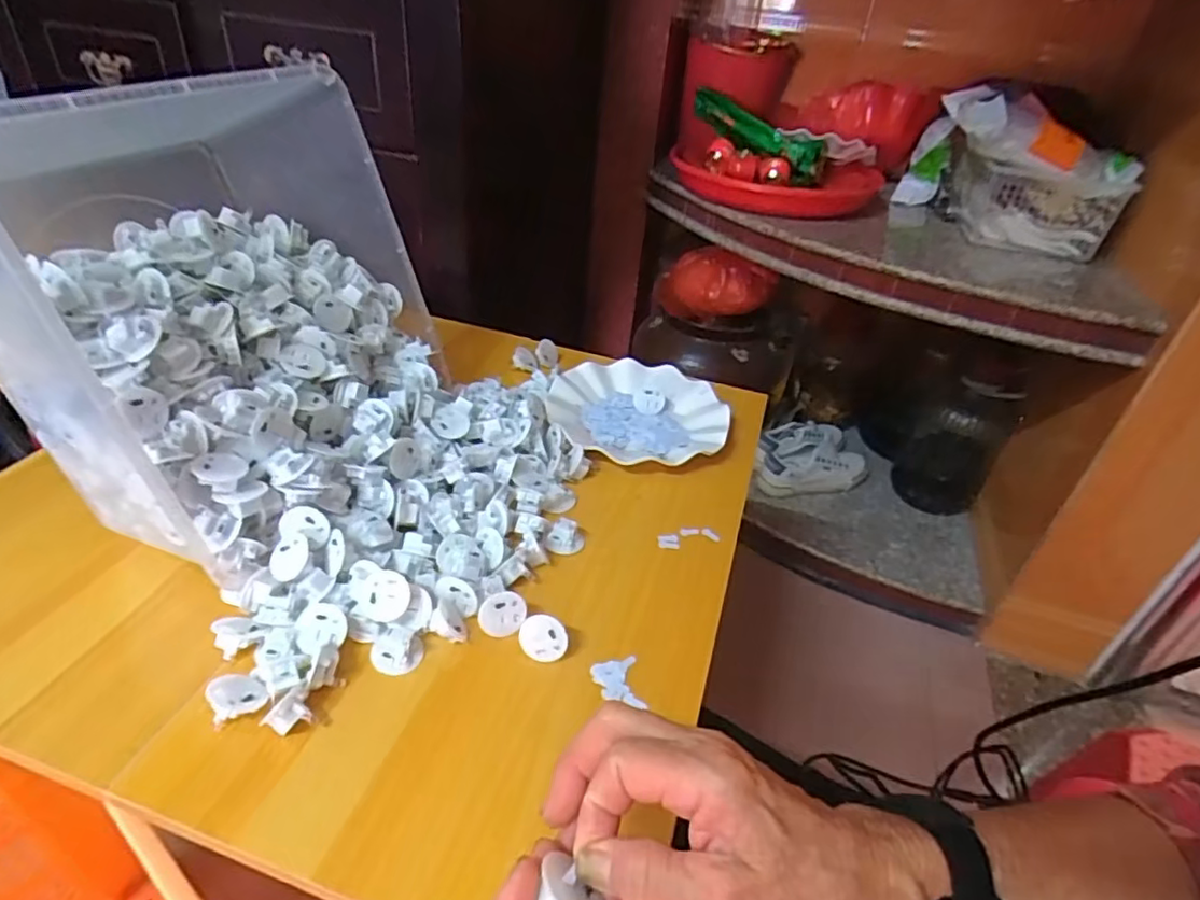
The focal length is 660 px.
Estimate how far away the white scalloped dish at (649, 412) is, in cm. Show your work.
Edge pixels: (547, 413), (732, 413)
Real size ≈ 19.0 cm
Size in pixels = 732 − 547 = 185 px
Depth = focal length × real size / size in pixels = 660 × 19.0 / 185 = 67.8 cm
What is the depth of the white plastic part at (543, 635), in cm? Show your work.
Edge pixels: (517, 637), (569, 637)
Real size ≈ 3.5 cm
Size in pixels = 569 − 517 = 52 px
Depth = focal length × real size / size in pixels = 660 × 3.5 / 52 = 44.4 cm
